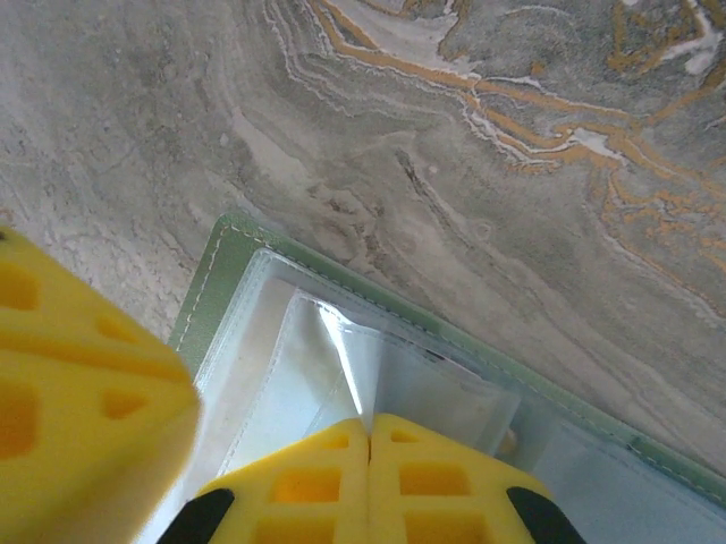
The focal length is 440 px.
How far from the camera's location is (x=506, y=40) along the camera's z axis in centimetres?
9.1

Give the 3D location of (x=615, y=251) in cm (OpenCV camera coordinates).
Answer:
(5.0, -0.4, 8.8)

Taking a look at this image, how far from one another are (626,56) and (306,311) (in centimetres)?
8.5

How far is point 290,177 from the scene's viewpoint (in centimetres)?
10.7

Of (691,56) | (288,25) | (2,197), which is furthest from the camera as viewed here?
(2,197)

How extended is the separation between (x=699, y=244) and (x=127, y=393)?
3.94 inches

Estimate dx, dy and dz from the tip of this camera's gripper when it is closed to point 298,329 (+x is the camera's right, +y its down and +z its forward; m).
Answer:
(-0.017, -0.022, 0.013)

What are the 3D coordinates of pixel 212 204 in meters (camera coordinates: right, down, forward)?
(-0.039, -0.017, 0.114)

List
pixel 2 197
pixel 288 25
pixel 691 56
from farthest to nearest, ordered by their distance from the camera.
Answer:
1. pixel 2 197
2. pixel 288 25
3. pixel 691 56

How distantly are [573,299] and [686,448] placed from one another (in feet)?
0.119

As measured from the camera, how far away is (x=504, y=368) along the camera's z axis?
0.095 meters

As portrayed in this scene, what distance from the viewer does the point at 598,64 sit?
8.6cm

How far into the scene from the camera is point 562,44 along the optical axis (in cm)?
8.8

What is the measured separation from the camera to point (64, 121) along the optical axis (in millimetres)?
125

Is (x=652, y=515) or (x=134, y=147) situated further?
(x=134, y=147)

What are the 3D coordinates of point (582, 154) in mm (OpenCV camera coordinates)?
(44, -24, 88)

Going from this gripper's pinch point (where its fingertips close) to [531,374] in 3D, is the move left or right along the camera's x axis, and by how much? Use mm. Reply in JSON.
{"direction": "right", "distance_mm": 34}

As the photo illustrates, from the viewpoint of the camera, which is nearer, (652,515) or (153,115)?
(652,515)

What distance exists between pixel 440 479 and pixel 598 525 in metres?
0.043

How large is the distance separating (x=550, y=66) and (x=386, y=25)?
0.119ft

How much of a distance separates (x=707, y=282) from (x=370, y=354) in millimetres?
68

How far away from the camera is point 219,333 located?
4.54 inches

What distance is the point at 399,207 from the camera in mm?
100

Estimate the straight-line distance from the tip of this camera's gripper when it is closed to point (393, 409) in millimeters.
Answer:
9

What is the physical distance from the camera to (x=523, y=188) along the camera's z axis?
0.092 metres

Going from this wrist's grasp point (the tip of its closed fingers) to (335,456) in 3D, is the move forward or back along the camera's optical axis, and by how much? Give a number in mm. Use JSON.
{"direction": "back", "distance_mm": 19}

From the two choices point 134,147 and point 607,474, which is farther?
point 134,147
